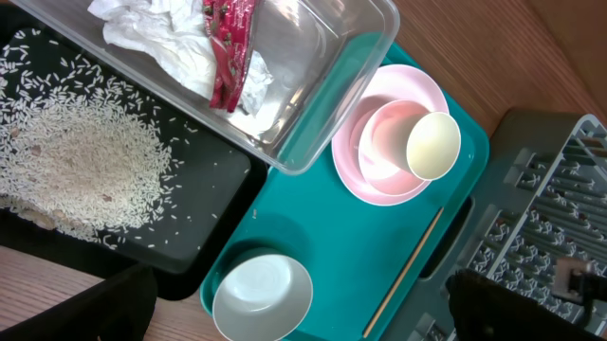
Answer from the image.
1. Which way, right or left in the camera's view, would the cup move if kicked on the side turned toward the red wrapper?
right
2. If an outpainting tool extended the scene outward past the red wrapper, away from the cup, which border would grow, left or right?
left
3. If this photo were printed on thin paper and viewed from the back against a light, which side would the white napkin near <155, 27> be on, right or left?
right
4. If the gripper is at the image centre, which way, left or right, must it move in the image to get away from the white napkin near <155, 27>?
right
